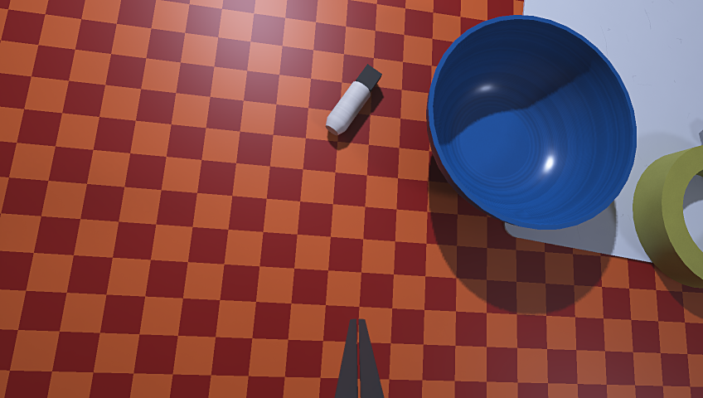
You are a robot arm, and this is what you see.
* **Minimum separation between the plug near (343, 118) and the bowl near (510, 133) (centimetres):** 4.1
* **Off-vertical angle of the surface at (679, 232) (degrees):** 90
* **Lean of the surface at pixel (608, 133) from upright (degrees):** 22
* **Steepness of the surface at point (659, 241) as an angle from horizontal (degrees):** 90
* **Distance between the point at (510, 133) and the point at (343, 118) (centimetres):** 13.1
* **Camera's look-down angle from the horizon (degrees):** 78
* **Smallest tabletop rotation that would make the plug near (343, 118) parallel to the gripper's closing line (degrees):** 55
